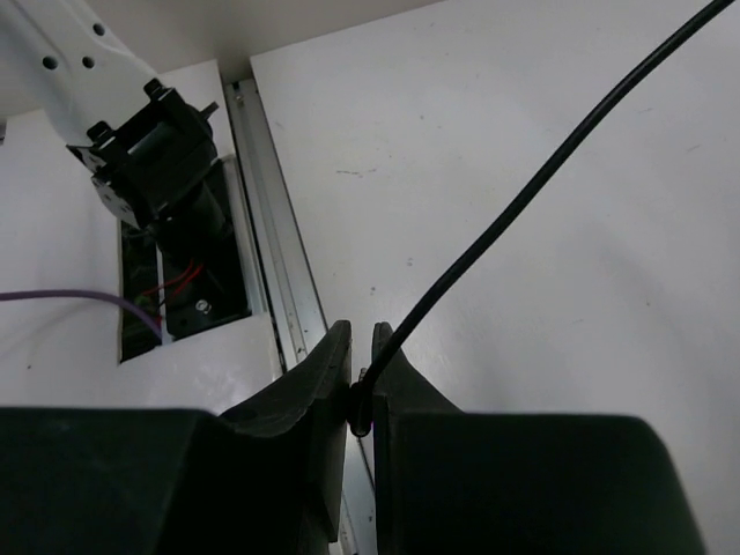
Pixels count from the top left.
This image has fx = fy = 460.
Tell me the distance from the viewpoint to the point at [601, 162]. roughly 16.9 in
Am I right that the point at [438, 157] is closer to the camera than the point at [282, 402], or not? no
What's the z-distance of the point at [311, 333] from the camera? roughly 14.7 in
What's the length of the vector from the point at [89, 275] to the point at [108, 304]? roughly 1.7 in
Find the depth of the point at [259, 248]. roughly 17.0 in
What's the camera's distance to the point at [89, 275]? roughly 16.5 in
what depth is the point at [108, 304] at roughly 15.7 in
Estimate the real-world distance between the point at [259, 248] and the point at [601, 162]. roughly 13.2 in
